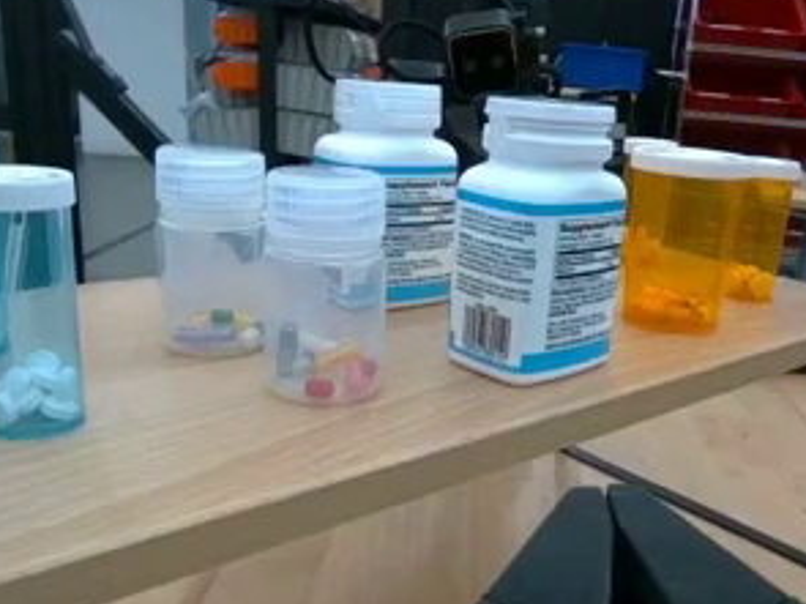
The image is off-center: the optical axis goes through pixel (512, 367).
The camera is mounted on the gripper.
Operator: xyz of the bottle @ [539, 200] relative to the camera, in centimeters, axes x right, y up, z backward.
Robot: (0.7, 4.7, -24.8)
